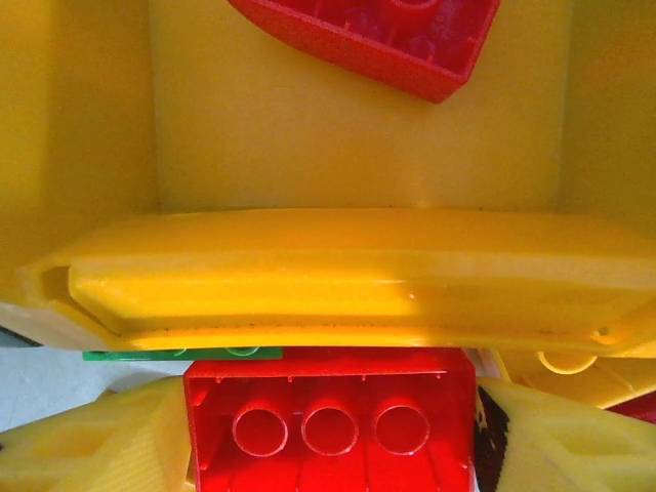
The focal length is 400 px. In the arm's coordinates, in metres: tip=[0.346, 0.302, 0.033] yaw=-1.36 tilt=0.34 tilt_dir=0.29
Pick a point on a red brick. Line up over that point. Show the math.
Red brick: at (330, 420)
Spot straight below the gripper: (329, 399)
Offset right in the image ≈ 0.001 m
Offset up in the image ≈ -0.002 m
Image right, in the arm's axes = (cos(yaw), sin(yaw)) = (cos(-1.36), sin(-1.36)) = (0.209, -0.978)
Image up, in the arm's axes = (-sin(yaw), cos(yaw)) = (0.978, 0.209)
Move = offset right × image right + offset up × image up = 0.001 × (0.209, -0.978) + (-0.002) × (0.978, 0.209) = (-0.002, -0.001) m
Goal = tip + move = (0.346, 0.302) + (-0.002, -0.001) = (0.344, 0.301) m
Distance to move = √((-0.002)² + (-0.001)²) = 0.002 m
Lined up before the move (within 0.02 m)? 0.002 < 0.02, so yes
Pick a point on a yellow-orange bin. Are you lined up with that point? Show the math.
Yellow-orange bin: at (338, 273)
Spot straight below the gripper: (329, 399)
Offset right in the image ≈ 0.003 m
Offset up in the image ≈ 0.033 m
Image right, in the arm's axes = (cos(yaw), sin(yaw)) = (cos(-1.36), sin(-1.36)) = (0.209, -0.978)
Image up, in the arm's axes = (-sin(yaw), cos(yaw)) = (0.978, 0.209)
Move = offset right × image right + offset up × image up = 0.003 × (0.209, -0.978) + 0.033 × (0.978, 0.209) = (0.033, 0.004) m
Goal = tip + move = (0.346, 0.302) + (0.033, 0.004) = (0.379, 0.306) m
Distance to move = √(0.033² + 0.004²) = 0.033 m
Lined up (within 0.02 m)? 0.033 ≥ 0.02, so no
